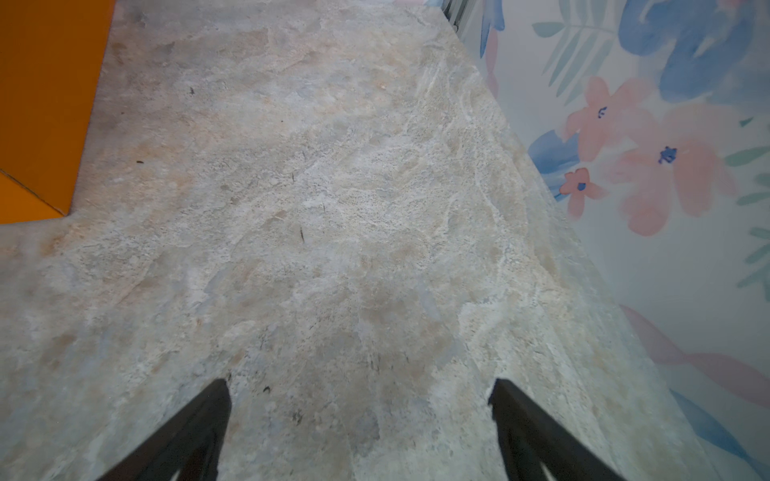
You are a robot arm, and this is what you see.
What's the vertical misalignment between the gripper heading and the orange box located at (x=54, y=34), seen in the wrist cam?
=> 123 millimetres up
